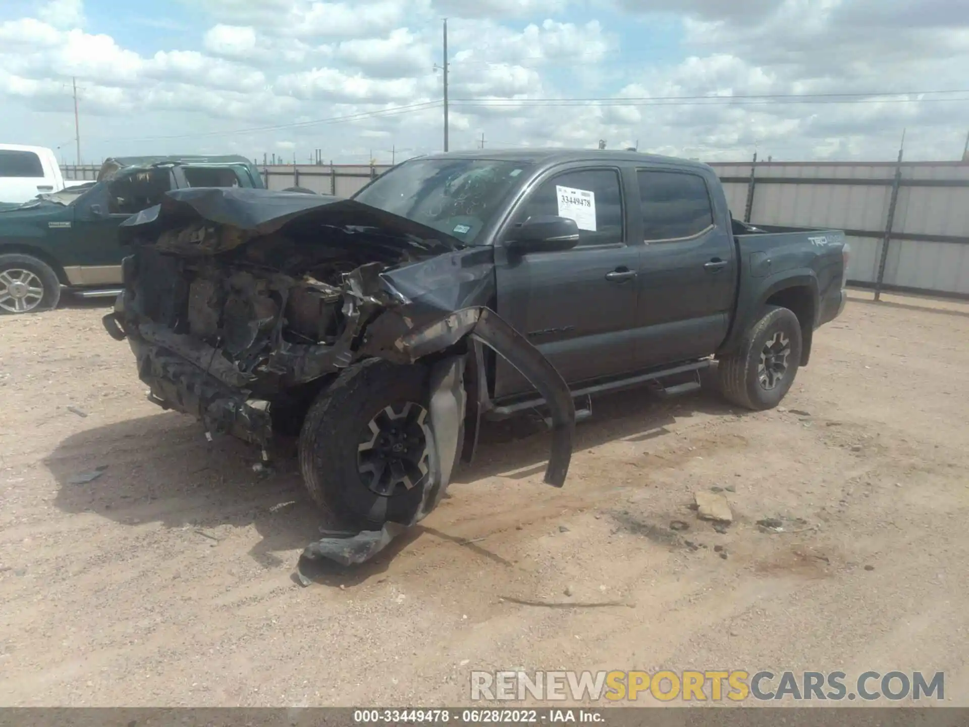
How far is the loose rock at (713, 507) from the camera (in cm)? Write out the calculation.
Opposite edges: (694, 502), (731, 510)
Real size ≈ 21.7 cm
Apparent size = √((731 − 694)² + (510 − 502)²) = 38 px
Focal length ≈ 780 px
Depth = focal length × real size / apparent size = 780 × 21.7 / 38 = 445.4 cm
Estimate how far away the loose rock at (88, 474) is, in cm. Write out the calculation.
Opposite edges: (68, 481), (108, 467)
Real size ≈ 25.4 cm
Apparent size = √((108 − 68)² + (481 − 467)²) = 42 px
Depth = focal length × real size / apparent size = 780 × 25.4 / 42 = 471.7 cm
